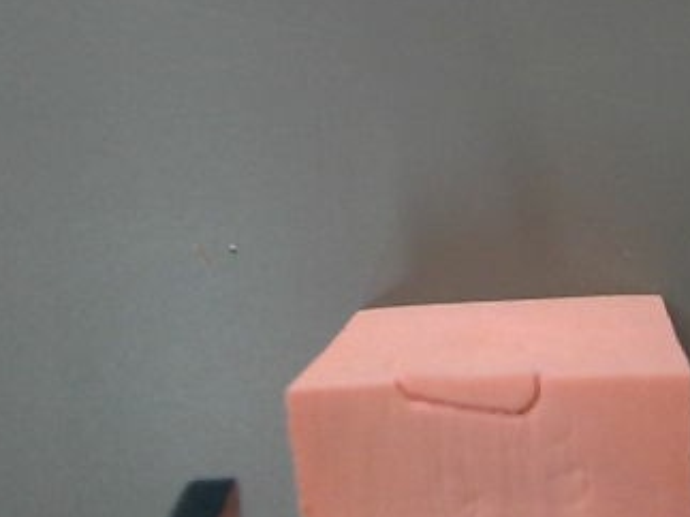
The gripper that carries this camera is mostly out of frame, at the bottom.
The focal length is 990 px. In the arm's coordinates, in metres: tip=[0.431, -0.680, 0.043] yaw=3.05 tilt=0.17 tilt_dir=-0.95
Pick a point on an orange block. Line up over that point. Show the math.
Orange block: at (494, 451)
Where the gripper would land: (522, 501)
Offset right in the image ≈ -0.003 m
Offset up in the image ≈ 0.015 m
Image right, in the arm's axes = (cos(yaw), sin(yaw)) = (cos(3.05), sin(3.05)) = (-0.996, 0.091)
Image up, in the arm's axes = (-sin(yaw), cos(yaw)) = (-0.091, -0.996)
Move = offset right * image right + offset up * image up = -0.003 * (-0.996, 0.091) + 0.015 * (-0.091, -0.996) = (0.002, -0.015) m
Target = tip + move = (0.431, -0.680) + (0.002, -0.015) = (0.433, -0.695) m
Distance to move = sqrt(0.002^2 + (-0.015)^2) = 0.015 m
Lined up to begin with (within 0.02 m)? 0.015 < 0.02, so yes
